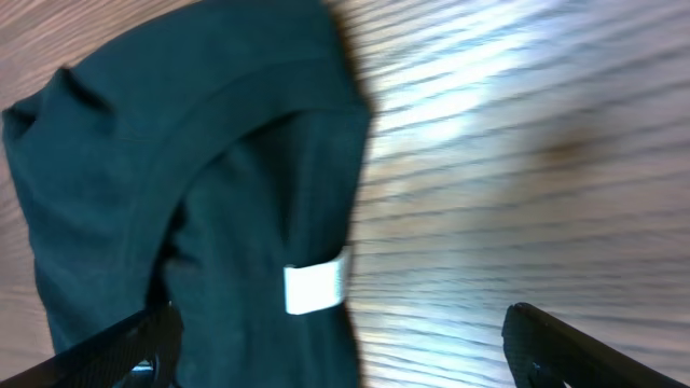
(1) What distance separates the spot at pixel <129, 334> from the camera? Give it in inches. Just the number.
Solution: 2.9
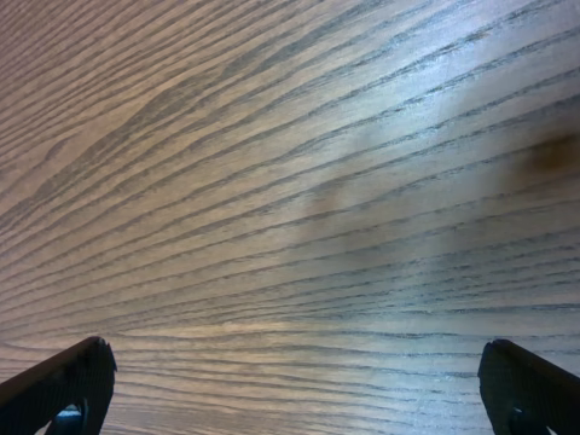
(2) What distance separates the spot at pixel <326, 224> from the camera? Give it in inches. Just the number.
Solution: 6.6
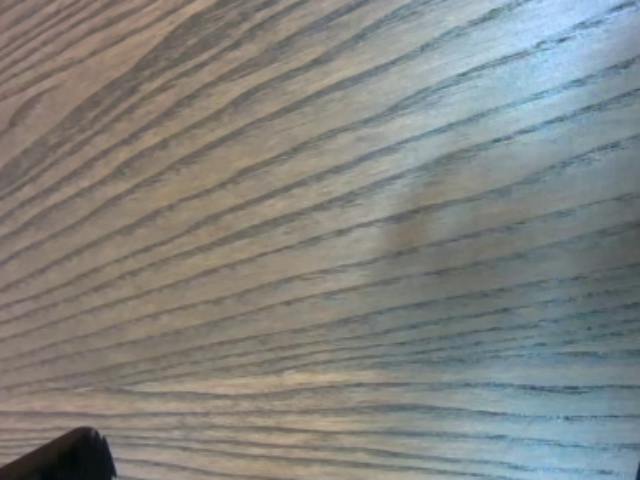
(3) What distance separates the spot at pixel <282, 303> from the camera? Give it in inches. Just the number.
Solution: 7.5
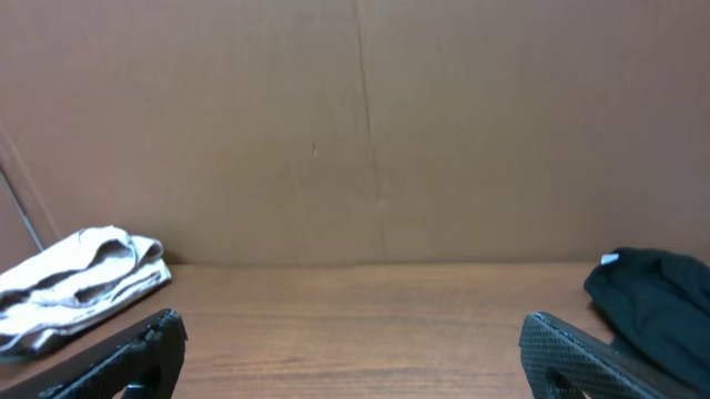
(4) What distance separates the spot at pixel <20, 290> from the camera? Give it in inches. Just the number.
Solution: 23.3
